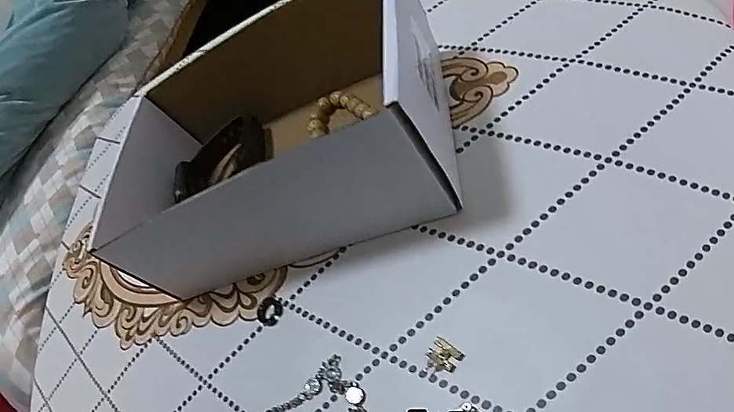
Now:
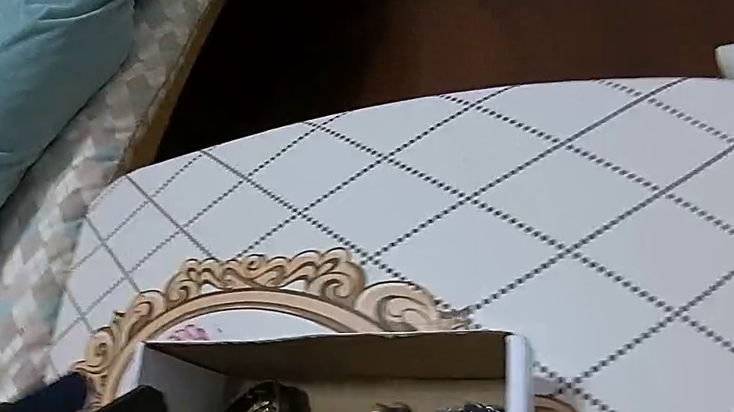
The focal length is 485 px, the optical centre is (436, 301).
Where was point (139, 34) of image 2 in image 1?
[132, 25]
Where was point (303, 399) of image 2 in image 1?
[266, 127]
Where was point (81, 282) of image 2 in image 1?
[92, 175]
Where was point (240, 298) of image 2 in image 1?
hidden
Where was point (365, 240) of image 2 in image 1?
hidden
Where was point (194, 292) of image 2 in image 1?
hidden
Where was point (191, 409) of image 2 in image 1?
[176, 155]
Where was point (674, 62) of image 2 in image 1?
hidden
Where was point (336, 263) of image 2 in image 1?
hidden
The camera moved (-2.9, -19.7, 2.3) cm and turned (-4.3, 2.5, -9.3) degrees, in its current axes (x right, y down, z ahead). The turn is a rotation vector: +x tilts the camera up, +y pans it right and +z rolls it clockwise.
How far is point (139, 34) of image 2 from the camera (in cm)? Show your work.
In image 1: (132, 25)
Lens distortion: too large to triangulate
Depth ≈ 47.4 cm
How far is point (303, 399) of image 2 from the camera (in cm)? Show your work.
In image 1: (266, 127)
Lens distortion: too large to triangulate
Depth ≈ 24.0 cm
